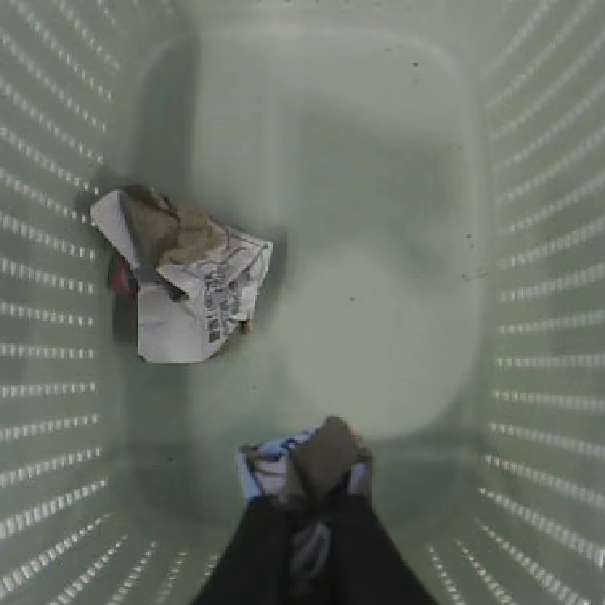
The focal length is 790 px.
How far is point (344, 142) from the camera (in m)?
0.267
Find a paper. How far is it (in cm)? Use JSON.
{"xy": [199, 268], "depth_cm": 24.7}
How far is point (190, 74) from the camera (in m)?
0.269
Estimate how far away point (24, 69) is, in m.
0.209
